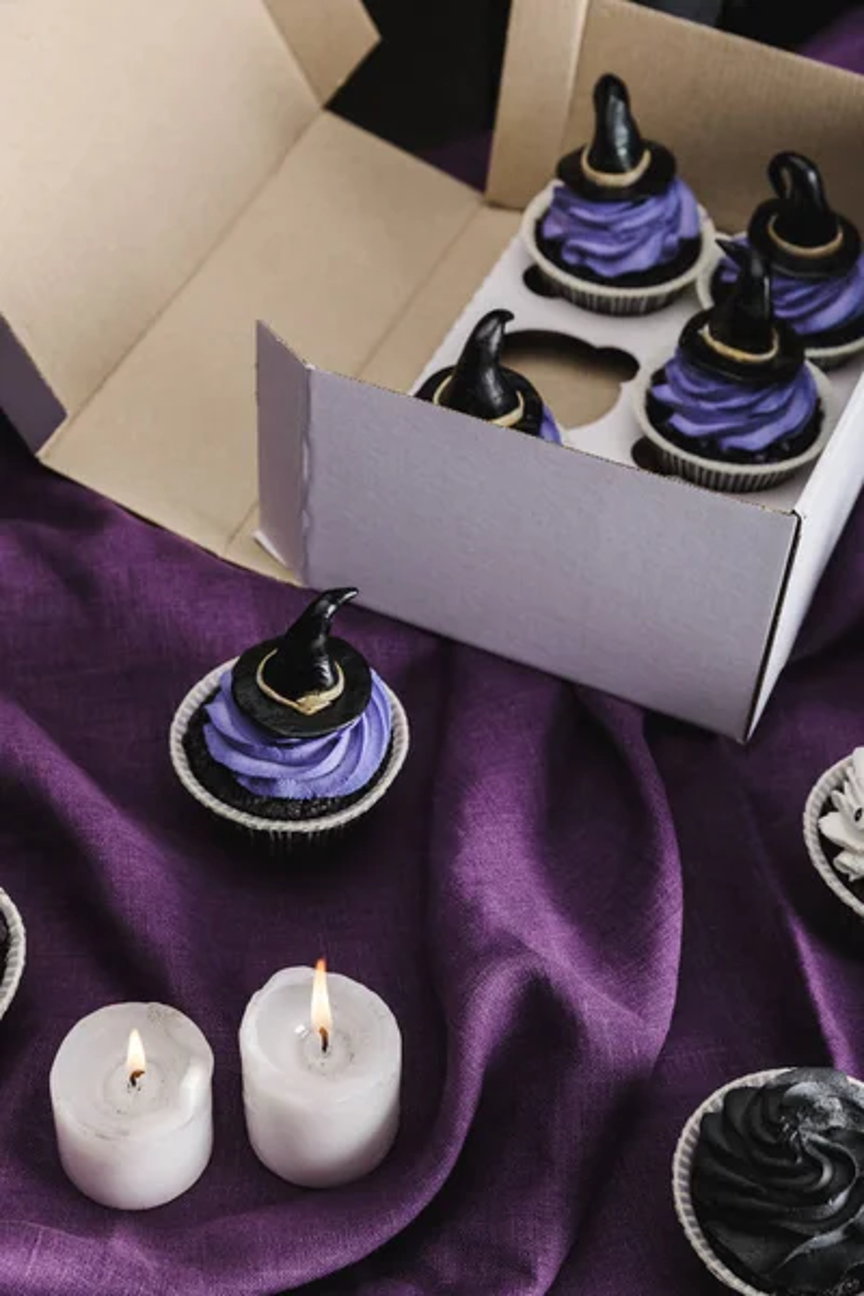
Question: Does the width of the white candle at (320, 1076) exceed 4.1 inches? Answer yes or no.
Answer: No

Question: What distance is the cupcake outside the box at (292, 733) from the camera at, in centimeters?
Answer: 94 centimeters

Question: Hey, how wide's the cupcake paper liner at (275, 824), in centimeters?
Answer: 7 centimeters

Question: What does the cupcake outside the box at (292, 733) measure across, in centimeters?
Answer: 7 centimeters

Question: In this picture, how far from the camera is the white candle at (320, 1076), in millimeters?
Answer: 873 millimeters

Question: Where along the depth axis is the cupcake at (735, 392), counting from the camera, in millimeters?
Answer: 1059 millimeters

